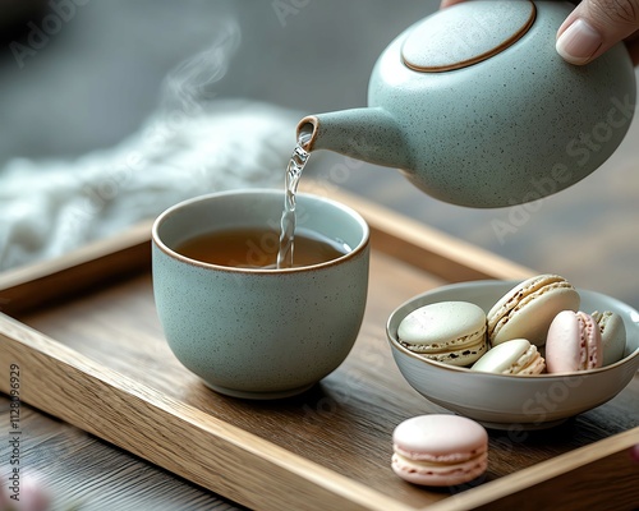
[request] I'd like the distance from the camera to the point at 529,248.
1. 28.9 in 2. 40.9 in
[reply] 2
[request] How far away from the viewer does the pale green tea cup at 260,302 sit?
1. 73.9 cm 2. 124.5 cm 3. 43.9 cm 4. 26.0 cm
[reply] 1
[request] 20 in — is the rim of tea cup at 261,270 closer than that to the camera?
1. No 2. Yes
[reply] 1
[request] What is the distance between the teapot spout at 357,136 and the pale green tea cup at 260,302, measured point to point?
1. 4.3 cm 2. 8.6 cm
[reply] 2
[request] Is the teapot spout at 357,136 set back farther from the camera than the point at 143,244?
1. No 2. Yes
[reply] 1
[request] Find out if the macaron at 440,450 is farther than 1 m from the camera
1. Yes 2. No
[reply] 2
